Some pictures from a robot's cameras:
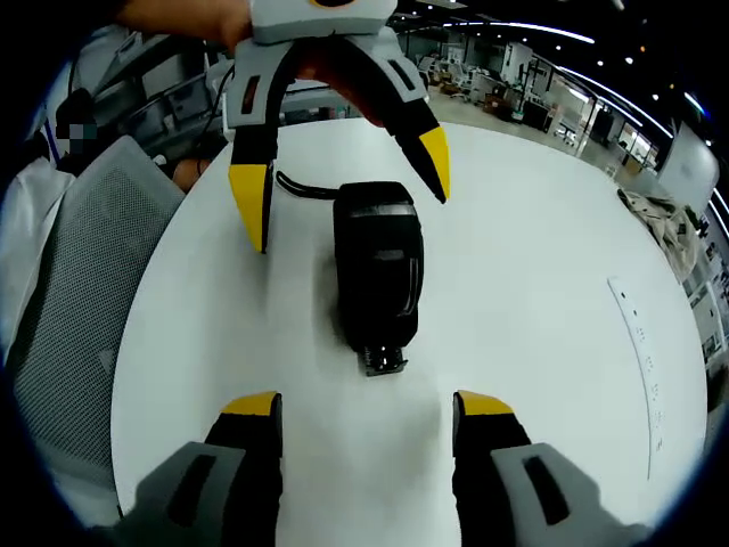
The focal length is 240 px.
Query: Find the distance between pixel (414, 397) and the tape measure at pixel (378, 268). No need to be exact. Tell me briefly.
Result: Straight line: 9 cm.
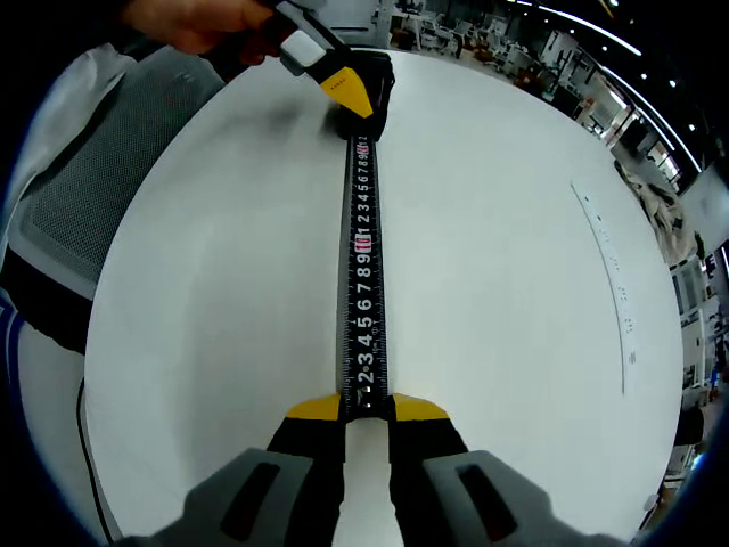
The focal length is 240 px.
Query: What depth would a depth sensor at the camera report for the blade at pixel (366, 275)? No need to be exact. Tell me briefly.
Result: It's about 14 cm away.
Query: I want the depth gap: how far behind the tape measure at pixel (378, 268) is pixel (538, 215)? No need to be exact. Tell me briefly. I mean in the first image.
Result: I'd say 15 cm.
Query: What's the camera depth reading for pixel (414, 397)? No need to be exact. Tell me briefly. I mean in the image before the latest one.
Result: That's 14 cm.
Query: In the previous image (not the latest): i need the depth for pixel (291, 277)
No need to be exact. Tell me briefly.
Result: Its depth is about 19 cm.
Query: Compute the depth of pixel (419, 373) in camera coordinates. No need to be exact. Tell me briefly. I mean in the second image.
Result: 14 cm.
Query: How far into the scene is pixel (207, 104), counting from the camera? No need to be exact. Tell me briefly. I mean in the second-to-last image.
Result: Its depth is about 78 cm.
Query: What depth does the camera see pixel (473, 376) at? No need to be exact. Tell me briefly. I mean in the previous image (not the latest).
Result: Close to 15 cm.
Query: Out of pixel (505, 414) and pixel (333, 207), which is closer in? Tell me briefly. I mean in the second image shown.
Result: Should be pixel (505, 414).
